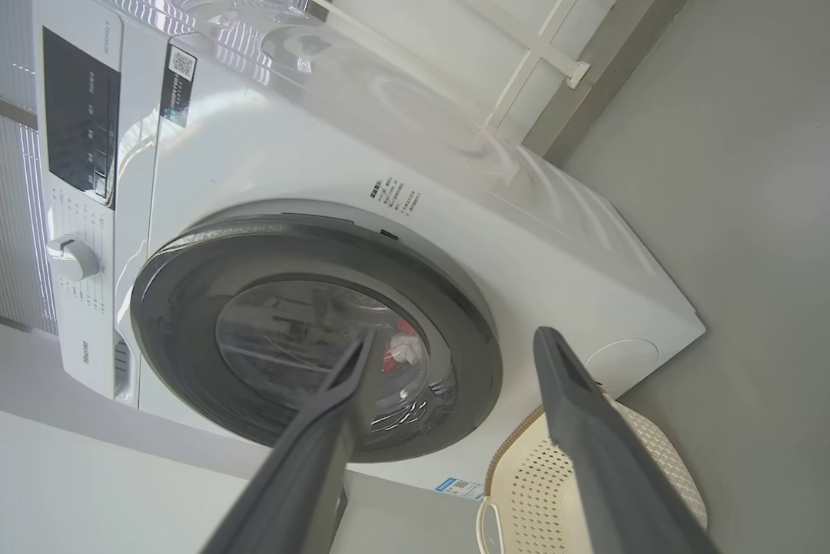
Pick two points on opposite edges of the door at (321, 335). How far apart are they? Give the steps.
Real size: about 43.6 cm
Edge pixels: (139, 302), (502, 369)
Size in the image = sqrt((502 - 139)^2 + (369 - 302)^2) = 369 px
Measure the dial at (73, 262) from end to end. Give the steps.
Real size: about 5.6 cm
Edge pixels: (63, 235), (80, 280)
Size in the image = sqrt((80 - 63)^2 + (280 - 235)^2) = 48 px
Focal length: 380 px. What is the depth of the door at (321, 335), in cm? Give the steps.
Depth = focal length * real size / size in the image = 380 * 43.6 / 369 = 44.9 cm
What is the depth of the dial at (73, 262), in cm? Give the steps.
Depth = focal length * real size / size in the image = 380 * 5.6 / 48 = 44.3 cm
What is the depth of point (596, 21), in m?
1.038
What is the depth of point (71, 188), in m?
0.397
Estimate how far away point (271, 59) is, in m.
0.383
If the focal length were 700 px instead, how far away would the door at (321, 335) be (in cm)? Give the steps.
Depth = focal length * real size / size in the image = 700 * 43.6 / 369 = 82.7 cm
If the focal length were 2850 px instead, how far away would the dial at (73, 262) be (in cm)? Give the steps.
Depth = focal length * real size / size in the image = 2850 * 5.6 / 48 = 332.5 cm
